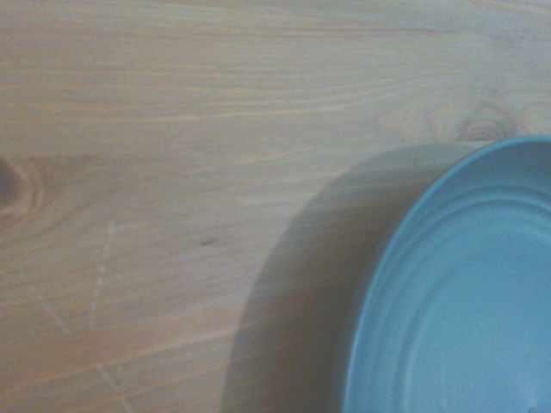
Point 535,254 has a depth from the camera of 206 mm.
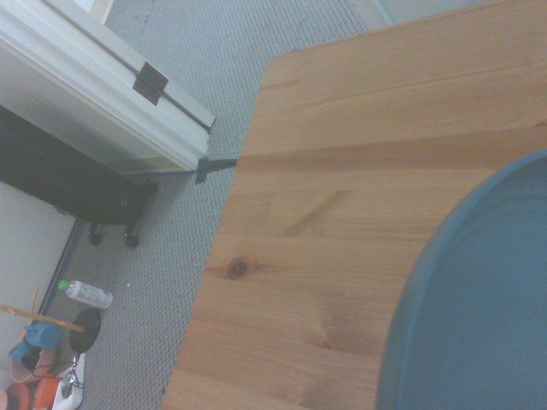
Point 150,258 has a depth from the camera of 1715 mm.
